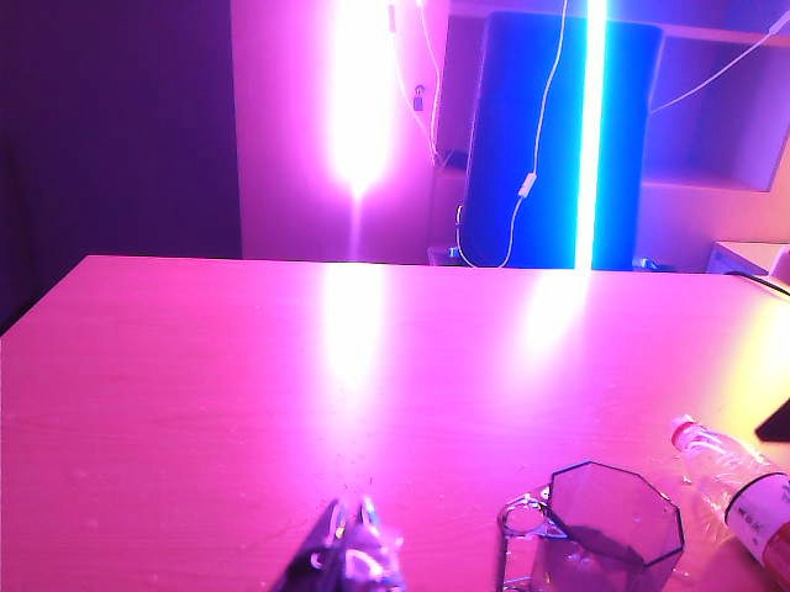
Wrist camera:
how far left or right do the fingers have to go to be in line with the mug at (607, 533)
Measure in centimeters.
It comes to 12.7 cm to the right.
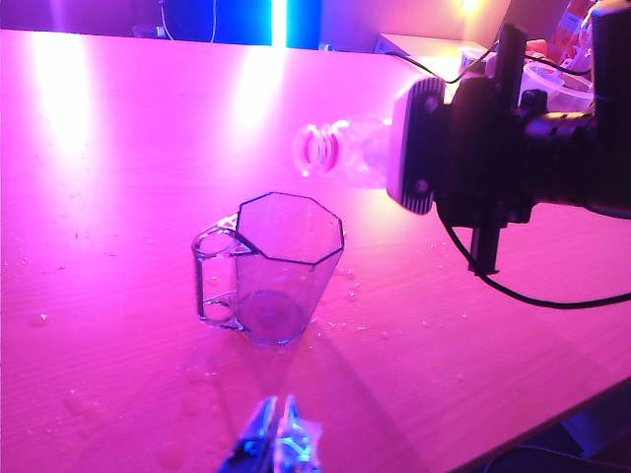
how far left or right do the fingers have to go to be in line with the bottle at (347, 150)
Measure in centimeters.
It comes to 2.4 cm to the right.
